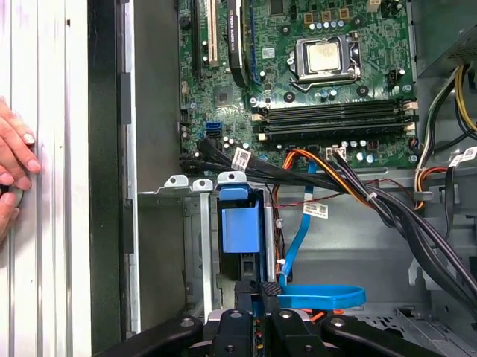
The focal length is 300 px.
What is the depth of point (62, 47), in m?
0.384
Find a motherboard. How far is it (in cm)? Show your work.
Pixel: (282, 76)
Endpoints: (181, 84), (414, 84)
Apparent size = 414 - 181 = 233 px
Real size ≈ 24.6 cm
Distance from the camera = focal length · real size / apparent size = 300 · 24.6 / 233 = 31.7 cm
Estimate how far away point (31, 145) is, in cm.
37.5
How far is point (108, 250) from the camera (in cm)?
16.7
